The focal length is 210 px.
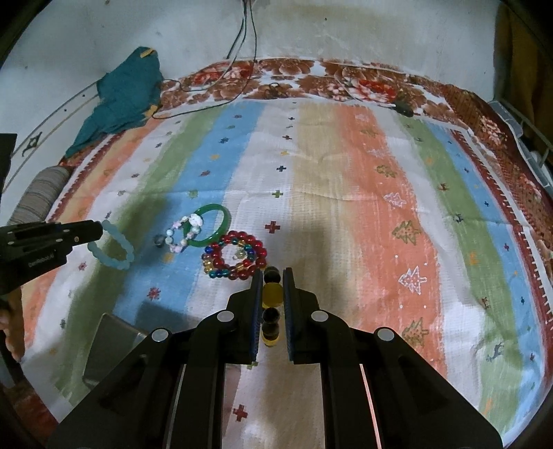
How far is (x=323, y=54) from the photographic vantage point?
646 mm

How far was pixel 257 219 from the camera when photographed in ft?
0.959

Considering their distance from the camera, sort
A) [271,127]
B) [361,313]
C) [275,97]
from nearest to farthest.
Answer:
[361,313]
[271,127]
[275,97]

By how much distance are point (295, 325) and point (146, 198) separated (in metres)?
0.381

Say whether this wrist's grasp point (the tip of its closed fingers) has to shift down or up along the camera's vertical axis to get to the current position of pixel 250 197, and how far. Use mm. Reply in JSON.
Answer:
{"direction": "up", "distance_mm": 79}

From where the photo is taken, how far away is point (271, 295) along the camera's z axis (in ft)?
0.361

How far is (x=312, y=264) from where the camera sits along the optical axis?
0.248 meters

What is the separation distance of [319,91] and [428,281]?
632mm

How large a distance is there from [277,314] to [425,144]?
1.757ft

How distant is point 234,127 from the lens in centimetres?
46.8

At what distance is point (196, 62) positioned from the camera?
717 millimetres

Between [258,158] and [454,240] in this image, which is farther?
[258,158]

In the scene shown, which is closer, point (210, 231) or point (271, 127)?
point (210, 231)

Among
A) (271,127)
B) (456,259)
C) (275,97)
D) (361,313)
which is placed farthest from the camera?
(275,97)

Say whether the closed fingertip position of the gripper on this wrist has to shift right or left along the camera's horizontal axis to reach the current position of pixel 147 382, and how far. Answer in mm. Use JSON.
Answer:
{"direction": "left", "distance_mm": 37}

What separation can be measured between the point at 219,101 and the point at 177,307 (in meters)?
0.635

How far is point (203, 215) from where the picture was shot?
0.307 meters

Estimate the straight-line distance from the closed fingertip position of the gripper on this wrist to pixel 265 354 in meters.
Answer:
0.112

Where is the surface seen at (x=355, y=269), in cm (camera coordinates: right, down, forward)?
(9.4, 5.2, 23.8)

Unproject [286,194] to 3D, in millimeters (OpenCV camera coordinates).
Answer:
(15, -46, 314)

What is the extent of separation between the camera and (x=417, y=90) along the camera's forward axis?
54.0 centimetres

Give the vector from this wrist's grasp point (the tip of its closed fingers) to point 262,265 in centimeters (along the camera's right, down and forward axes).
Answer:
(-1.7, 1.1, 12.2)

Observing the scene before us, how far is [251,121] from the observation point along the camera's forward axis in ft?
1.579

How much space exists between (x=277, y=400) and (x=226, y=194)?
289 mm

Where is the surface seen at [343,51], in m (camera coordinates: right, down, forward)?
(0.272, -0.708, 0.616)

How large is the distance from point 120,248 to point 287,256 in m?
0.267

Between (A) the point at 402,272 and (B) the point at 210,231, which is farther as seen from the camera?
(B) the point at 210,231
